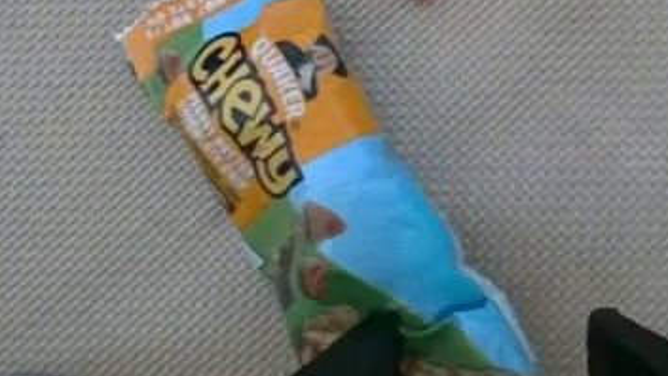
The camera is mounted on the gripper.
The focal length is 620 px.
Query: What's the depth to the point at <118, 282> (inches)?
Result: The camera is 5.2 in from the point at <118, 282>.
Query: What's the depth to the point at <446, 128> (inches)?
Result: The camera is 4.9 in from the point at <446, 128>.
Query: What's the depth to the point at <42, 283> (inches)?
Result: The camera is 5.3 in from the point at <42, 283>.
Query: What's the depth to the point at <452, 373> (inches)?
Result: The camera is 3.6 in from the point at <452, 373>.
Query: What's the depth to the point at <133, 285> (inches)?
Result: The camera is 5.2 in from the point at <133, 285>.
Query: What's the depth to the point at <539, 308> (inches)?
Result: The camera is 4.5 in from the point at <539, 308>.
